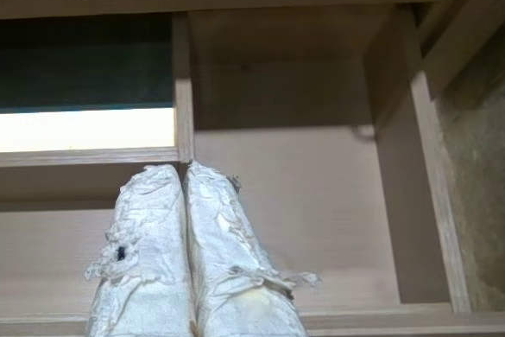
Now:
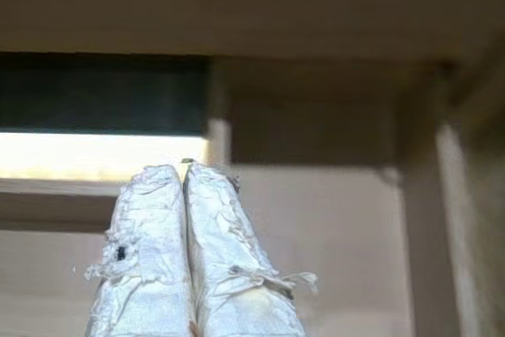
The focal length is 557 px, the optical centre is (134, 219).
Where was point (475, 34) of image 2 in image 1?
out of view
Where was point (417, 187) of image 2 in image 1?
[392, 142]
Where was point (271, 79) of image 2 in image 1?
[237, 38]
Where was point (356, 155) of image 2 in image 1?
[330, 113]
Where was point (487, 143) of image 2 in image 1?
[462, 92]
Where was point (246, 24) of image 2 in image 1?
out of view
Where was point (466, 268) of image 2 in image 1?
[448, 216]
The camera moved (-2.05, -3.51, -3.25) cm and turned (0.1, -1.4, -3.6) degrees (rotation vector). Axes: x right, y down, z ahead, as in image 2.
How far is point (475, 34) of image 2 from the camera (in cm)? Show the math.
Same point in image 1: out of view, so can't triangulate
Depth ≈ 58.2 cm
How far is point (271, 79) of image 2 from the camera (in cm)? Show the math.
Same point in image 1: (237, 38)
Lens distortion: small
Corrected for the turn = (237, 38) rotated by (-0.1, 1.4, 3.6) degrees = (262, 45)
Disparity in y = 45 - 79 = -34 px
Pixels from centre = 45 - 219 = -174 px
Depth = (focal length * move down - pixels from centre * move ahead) / disparity = (557 * (-3.51) - (-174) * (-3.25)) / (-34) = (-1955.07 - 565.5) / (-34) = -2520.57 / (-34) = 74.1 cm
